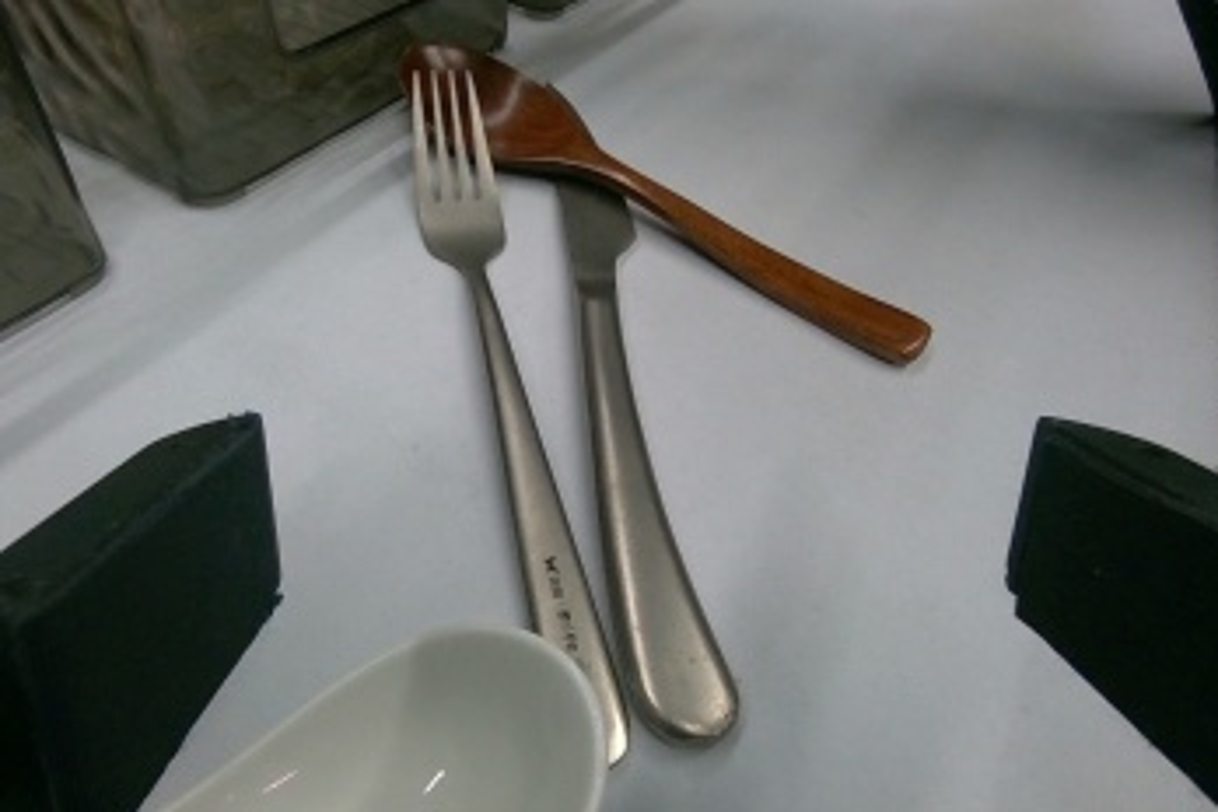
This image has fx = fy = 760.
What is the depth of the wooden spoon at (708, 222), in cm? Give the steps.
True span ≈ 18.0 cm
Edges: (401, 59), (926, 339)
Span in the image = √((926 - 401)² + (339 - 59)²) = 595 px
Distance from the camera = focal length · true span / span in the image = 760 · 18.0 / 595 = 23.0 cm
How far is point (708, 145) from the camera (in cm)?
26.7
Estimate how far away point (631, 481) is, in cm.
16.2
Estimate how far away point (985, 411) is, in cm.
19.3
